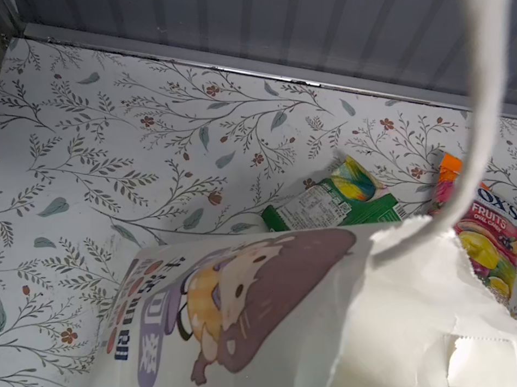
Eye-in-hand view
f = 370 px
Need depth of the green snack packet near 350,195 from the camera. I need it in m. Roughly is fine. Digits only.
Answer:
0.42
